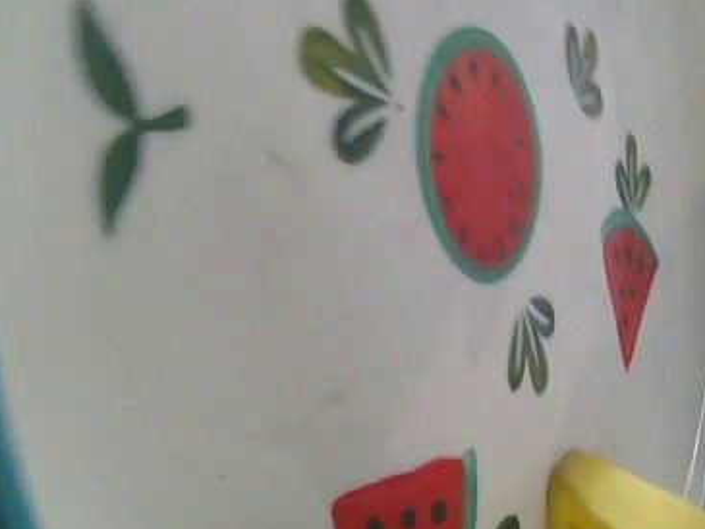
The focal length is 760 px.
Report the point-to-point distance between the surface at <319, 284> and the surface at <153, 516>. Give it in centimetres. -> 3.3
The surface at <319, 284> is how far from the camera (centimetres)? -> 8.7
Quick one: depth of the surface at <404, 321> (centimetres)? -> 10.2
